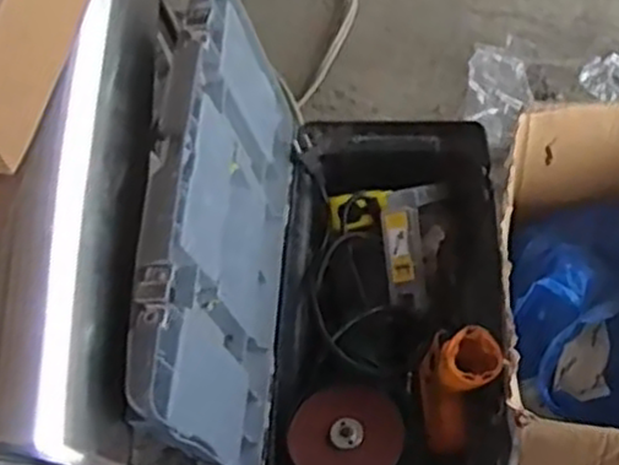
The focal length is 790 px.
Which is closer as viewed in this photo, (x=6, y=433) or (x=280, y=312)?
(x=6, y=433)

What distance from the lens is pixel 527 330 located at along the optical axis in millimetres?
752

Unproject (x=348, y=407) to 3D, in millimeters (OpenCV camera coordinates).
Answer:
(36, 163, 725)

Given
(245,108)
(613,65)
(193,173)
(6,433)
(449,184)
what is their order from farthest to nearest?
(613,65)
(449,184)
(245,108)
(193,173)
(6,433)

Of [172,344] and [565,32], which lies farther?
[565,32]

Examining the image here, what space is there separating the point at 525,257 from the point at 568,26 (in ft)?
1.58

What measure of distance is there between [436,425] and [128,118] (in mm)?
387

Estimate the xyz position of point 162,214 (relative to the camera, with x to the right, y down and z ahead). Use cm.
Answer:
(-9.9, -1.1, 58.4)

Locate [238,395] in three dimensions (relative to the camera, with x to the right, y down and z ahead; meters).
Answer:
(-0.058, 0.136, 0.665)

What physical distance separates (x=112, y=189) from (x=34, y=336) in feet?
0.46

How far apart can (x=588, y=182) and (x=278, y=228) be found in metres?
0.33

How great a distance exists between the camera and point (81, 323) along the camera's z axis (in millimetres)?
577

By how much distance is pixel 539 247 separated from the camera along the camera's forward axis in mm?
811

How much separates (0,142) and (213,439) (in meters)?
0.25

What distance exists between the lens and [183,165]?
61.2cm

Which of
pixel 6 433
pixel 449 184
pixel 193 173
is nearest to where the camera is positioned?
pixel 6 433

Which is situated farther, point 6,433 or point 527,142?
point 527,142

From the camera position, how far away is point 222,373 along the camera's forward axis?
643 mm

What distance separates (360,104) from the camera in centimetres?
109.2

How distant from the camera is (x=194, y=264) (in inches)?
23.99

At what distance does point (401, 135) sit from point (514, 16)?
386 millimetres

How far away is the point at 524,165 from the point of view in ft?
2.67

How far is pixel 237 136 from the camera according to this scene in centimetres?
73.3
